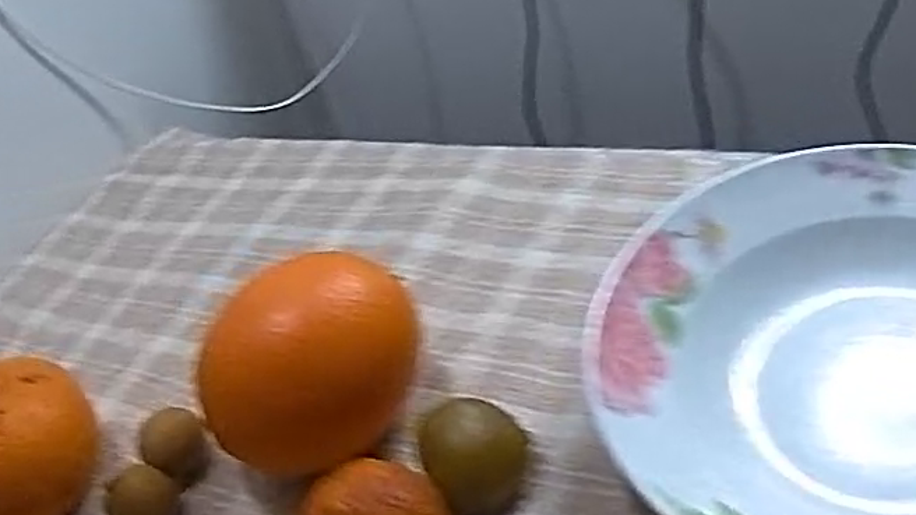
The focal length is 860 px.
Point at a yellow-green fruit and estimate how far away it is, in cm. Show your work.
Location: (475, 451)
Edge pixels: (441, 404), (512, 503)
Span in the image = sqrt((512 - 441)**2 + (503 - 404)**2) = 122 px
Real span ~ 3.5 cm
Distance = focal length * real span / span in the image = 860 * 3.5 / 122 = 24.7 cm
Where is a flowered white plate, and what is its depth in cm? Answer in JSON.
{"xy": [846, 363], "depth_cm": 25.1}
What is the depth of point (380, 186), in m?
0.40
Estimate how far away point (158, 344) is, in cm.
35.0
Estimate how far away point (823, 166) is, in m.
0.29
